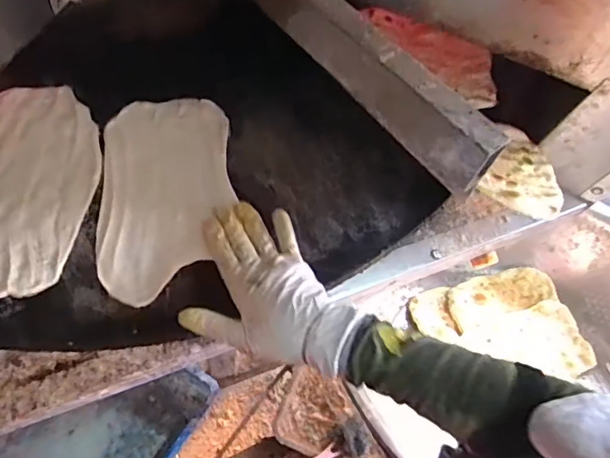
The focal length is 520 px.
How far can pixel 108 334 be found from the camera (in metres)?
0.474

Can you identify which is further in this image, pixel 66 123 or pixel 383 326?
pixel 66 123

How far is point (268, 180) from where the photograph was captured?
581 mm

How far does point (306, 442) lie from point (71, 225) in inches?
31.65

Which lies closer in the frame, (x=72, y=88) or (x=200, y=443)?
(x=72, y=88)

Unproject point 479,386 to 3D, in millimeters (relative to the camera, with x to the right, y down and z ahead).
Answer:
(127, 116, 389)

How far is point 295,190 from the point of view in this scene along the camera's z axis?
1.891 feet

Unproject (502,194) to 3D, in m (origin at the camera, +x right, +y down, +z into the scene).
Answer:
(0.214, -0.037, 0.579)

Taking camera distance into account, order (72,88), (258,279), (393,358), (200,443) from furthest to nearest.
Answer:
(200,443) > (72,88) > (258,279) > (393,358)

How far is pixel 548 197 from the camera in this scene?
0.601m

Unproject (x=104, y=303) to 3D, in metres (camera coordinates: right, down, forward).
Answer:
(-0.190, 0.071, 0.479)

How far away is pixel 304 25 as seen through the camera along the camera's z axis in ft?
1.481

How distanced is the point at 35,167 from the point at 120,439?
507mm

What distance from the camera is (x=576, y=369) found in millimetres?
920

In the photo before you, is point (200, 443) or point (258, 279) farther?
point (200, 443)

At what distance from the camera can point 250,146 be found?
0.591 m

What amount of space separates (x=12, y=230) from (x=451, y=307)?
784mm

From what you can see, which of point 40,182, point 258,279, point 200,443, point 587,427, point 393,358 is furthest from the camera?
point 200,443

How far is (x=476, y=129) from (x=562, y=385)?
0.201 metres

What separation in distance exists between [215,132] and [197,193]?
86 millimetres

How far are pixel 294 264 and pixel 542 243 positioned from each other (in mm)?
769

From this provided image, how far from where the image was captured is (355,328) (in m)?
0.419

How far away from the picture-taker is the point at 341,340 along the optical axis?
1.365 ft
